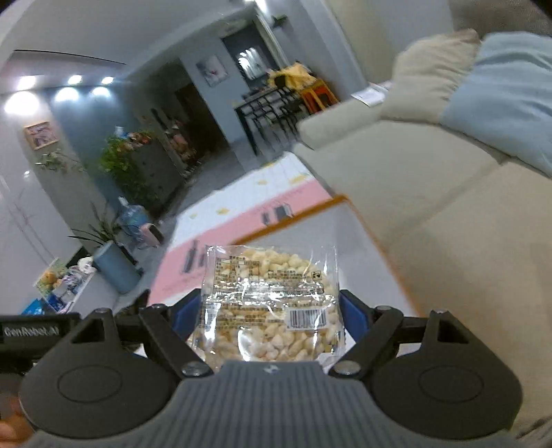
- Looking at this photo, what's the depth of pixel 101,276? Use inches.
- Roughly 66.1 in
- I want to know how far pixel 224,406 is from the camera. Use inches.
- Roughly 1.7 in
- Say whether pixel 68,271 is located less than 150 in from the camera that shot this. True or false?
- True
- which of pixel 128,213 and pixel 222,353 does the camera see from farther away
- Pixel 128,213
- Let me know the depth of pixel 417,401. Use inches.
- Roughly 1.6 in
